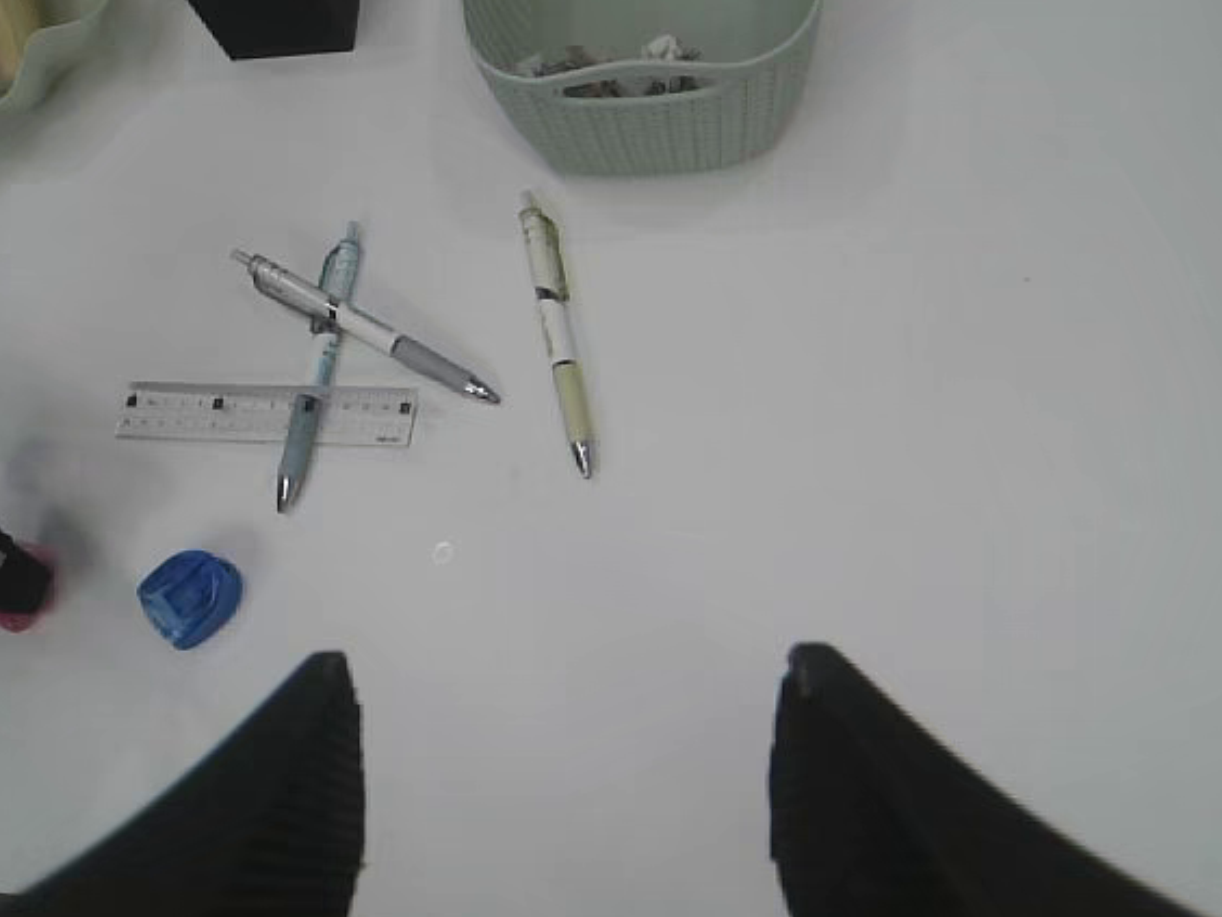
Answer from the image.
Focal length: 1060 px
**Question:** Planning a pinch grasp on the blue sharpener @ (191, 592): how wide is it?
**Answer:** 4.2cm

